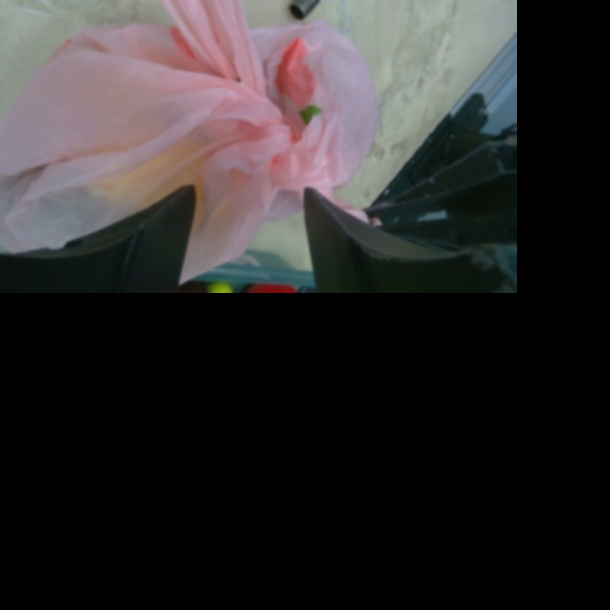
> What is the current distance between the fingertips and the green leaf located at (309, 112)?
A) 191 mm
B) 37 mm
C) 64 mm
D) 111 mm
C
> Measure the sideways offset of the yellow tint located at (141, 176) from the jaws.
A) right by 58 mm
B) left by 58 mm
B
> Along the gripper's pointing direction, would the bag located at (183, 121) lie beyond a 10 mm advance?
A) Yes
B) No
A
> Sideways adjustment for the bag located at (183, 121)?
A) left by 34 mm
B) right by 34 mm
A
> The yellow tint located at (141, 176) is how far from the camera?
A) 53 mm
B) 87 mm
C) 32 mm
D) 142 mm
D
